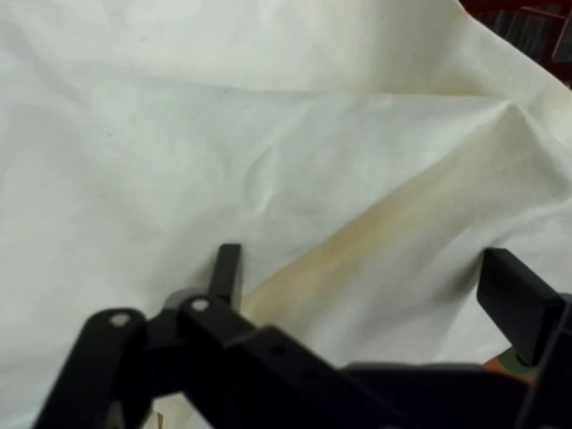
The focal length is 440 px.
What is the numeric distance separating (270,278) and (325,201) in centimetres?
3.6

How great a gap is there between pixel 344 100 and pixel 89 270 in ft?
0.366

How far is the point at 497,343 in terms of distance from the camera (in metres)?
0.203

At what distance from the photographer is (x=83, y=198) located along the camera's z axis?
160 millimetres

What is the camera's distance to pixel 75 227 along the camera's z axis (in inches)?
6.16

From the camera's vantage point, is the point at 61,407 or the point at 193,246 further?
the point at 193,246

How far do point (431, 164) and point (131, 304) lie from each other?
0.121 metres

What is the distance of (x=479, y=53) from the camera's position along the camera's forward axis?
0.570 ft

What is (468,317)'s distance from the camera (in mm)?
172

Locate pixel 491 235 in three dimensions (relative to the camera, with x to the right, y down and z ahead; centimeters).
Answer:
(7.2, 0.7, 15.5)

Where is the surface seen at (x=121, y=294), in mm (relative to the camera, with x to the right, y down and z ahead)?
(-59, 28, 156)

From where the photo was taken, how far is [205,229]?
0.522 ft

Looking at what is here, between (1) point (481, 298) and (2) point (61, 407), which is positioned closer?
(2) point (61, 407)

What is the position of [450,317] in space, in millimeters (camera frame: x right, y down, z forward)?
(62, 39, 164)

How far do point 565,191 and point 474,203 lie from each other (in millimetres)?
30

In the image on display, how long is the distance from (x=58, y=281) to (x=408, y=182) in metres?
0.131

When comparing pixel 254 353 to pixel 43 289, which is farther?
pixel 43 289

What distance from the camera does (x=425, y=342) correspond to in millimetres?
167

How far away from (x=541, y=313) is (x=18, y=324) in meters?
0.166

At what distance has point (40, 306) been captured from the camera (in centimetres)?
15.0

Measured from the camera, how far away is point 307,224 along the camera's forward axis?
0.160m
